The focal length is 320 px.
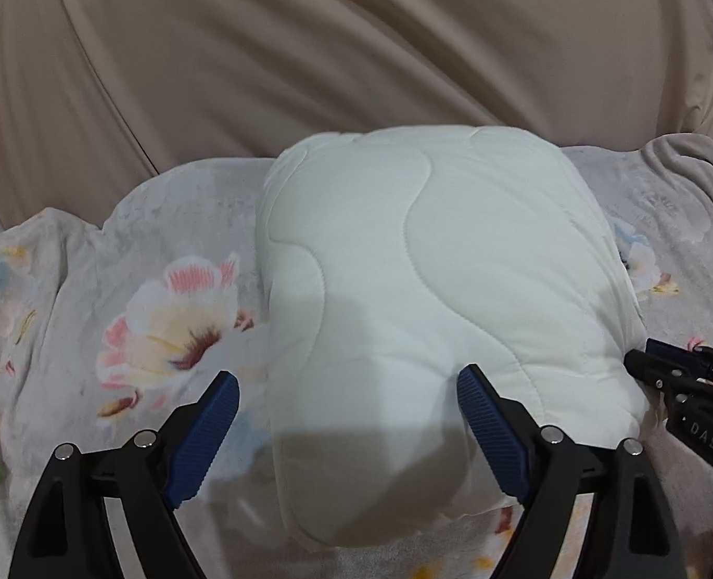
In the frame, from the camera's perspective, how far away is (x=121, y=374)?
0.240 m

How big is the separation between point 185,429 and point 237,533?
12.9 cm

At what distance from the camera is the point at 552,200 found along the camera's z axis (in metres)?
0.152

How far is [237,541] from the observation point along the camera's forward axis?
0.134 metres

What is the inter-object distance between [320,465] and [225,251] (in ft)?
0.966

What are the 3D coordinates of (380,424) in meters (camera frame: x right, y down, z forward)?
(0.009, 0.048, 0.106)

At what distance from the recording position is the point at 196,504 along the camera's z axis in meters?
0.152

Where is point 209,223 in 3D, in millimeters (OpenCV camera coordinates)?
(-182, -81, 364)

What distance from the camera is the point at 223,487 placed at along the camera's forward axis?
0.536 feet

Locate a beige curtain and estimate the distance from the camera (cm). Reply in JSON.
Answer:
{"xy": [294, 49], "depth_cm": 31.3}

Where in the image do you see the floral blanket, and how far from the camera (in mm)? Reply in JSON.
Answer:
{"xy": [163, 299], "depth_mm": 298}

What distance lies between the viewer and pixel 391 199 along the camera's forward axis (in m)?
0.152

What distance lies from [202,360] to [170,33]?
414 millimetres

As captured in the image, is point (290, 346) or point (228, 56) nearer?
point (290, 346)

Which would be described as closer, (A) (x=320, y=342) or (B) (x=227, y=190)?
(A) (x=320, y=342)

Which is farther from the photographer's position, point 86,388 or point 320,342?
point 86,388

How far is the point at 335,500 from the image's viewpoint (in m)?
0.097

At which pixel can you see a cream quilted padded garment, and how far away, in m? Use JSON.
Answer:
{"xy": [424, 320], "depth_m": 0.123}

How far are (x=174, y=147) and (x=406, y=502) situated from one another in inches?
20.61

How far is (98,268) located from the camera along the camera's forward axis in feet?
1.109
